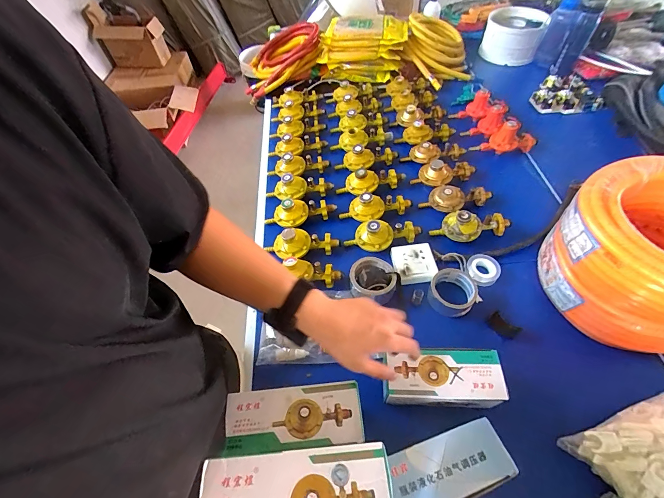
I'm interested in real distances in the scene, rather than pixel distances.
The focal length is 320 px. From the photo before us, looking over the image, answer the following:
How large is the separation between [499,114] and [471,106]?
8.8 centimetres

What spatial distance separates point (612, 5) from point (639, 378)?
65.39 inches

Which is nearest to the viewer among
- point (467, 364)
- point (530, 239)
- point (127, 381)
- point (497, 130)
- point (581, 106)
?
point (127, 381)

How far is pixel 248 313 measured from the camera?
65.1cm

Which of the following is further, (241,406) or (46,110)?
(241,406)

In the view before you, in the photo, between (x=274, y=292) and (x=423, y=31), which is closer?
(x=274, y=292)

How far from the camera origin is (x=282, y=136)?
0.97 m

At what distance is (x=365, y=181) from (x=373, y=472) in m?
0.65

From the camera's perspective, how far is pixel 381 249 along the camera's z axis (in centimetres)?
71.4

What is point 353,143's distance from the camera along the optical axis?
0.92 meters

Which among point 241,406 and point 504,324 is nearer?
point 241,406

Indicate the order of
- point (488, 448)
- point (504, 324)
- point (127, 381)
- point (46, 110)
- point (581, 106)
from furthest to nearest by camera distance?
1. point (581, 106)
2. point (504, 324)
3. point (488, 448)
4. point (127, 381)
5. point (46, 110)

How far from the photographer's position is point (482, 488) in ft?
1.39

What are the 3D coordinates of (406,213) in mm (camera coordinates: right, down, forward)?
(192, -92, 822)

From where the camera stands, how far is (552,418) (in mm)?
513

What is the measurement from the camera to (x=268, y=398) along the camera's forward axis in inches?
16.71

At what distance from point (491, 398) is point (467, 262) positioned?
0.966 feet

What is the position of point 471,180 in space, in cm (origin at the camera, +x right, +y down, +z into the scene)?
(37.9, -18.7, 86.7)

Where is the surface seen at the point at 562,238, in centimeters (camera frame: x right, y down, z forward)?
(42.8, -1.9, 59.0)

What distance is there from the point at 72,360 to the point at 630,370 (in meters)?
0.76

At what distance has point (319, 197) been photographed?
83.0cm

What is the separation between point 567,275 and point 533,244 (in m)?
0.14

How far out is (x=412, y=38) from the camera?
3.859ft
